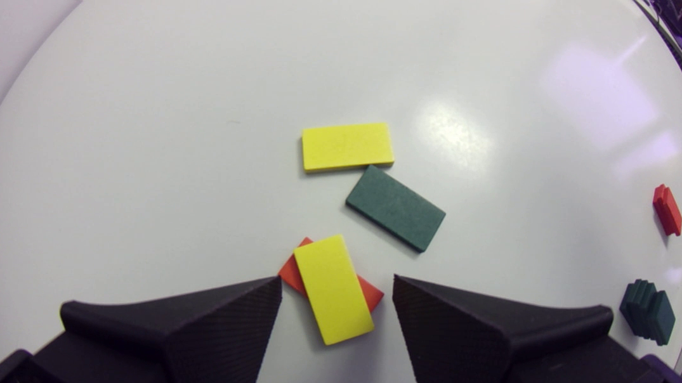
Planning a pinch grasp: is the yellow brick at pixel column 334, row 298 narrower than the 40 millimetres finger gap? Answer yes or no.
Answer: yes
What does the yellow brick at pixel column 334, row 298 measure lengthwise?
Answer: approx. 42 millimetres
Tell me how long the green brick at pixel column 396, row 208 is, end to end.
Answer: approx. 42 millimetres
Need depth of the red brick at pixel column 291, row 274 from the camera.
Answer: approx. 119 millimetres
